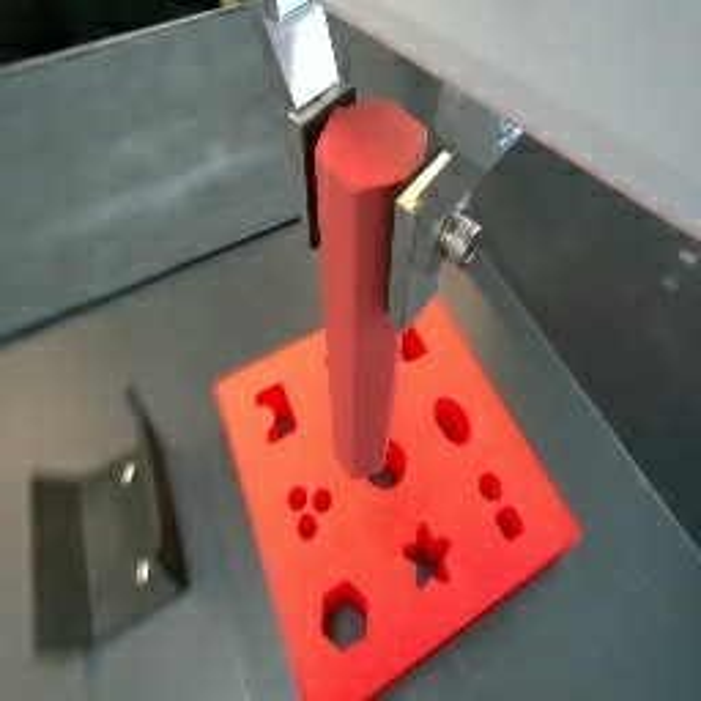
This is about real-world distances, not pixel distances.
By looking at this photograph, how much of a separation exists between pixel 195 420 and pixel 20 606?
178 mm

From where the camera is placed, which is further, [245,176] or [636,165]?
[245,176]

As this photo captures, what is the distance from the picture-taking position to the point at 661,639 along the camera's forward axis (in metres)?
0.338

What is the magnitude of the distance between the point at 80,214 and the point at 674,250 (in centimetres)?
57.9

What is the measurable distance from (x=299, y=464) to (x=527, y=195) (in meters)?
0.318

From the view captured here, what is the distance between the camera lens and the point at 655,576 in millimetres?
359

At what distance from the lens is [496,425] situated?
1.214 ft

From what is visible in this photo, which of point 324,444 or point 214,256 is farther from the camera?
point 214,256

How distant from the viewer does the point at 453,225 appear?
0.370 ft

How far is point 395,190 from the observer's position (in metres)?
0.115

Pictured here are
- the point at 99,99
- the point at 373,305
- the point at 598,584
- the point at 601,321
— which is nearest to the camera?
the point at 373,305

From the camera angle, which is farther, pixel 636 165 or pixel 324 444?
pixel 324 444

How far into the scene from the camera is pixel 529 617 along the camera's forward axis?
0.345 metres

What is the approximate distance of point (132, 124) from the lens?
48.3 cm

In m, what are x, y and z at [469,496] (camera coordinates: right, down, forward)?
(0.102, 0.088, 0.342)

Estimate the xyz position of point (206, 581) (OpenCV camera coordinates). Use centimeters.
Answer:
(-11.5, 14.7, 36.0)

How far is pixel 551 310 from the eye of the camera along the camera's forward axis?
0.456 m

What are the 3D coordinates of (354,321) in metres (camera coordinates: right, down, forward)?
(0.004, -0.007, 0.148)

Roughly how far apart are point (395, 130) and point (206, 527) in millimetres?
336

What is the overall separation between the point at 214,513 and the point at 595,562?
0.335 metres

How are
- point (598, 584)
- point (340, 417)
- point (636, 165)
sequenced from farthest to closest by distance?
point (598, 584) → point (340, 417) → point (636, 165)

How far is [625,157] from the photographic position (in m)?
0.063

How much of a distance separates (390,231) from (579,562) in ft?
1.137
